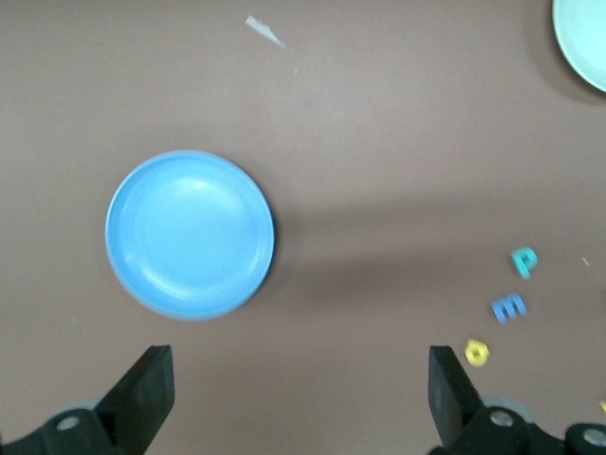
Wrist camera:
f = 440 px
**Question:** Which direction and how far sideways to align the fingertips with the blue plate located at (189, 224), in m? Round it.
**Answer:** left: 0.16

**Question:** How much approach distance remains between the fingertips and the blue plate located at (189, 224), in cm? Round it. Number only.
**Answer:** 36

